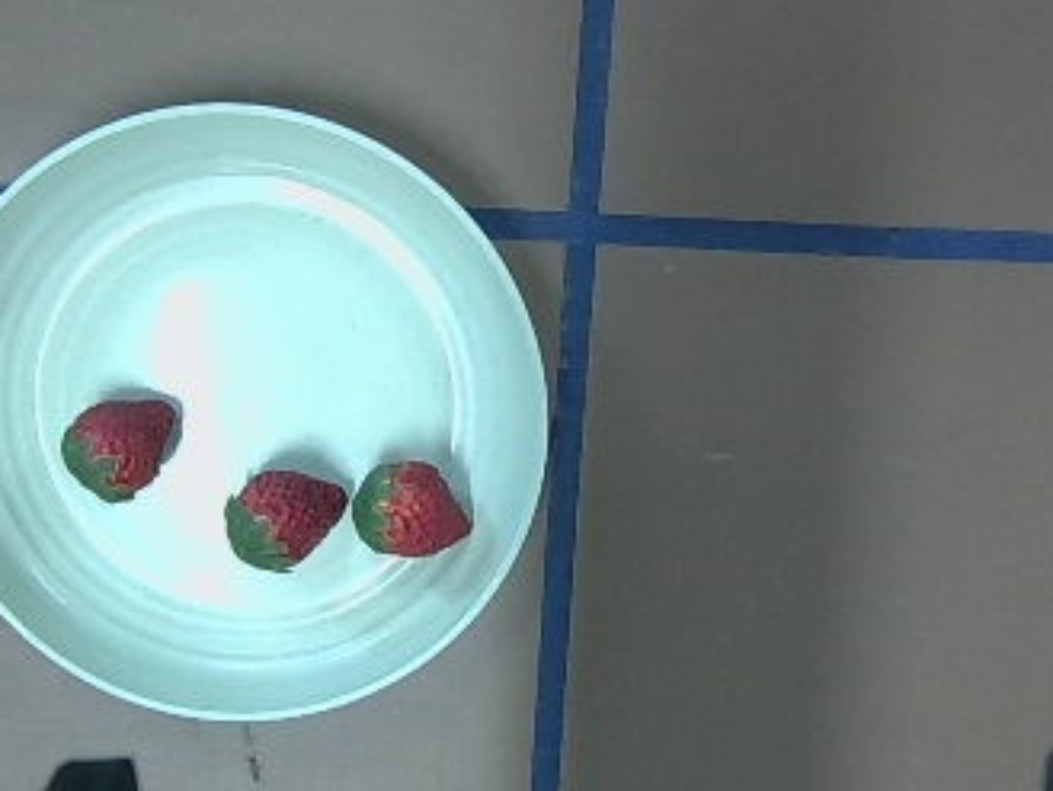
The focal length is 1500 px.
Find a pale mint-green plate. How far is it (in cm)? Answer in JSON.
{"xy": [244, 264], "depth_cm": 47.8}
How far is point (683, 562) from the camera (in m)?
0.505
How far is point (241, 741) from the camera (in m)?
0.520
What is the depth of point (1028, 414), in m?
0.493
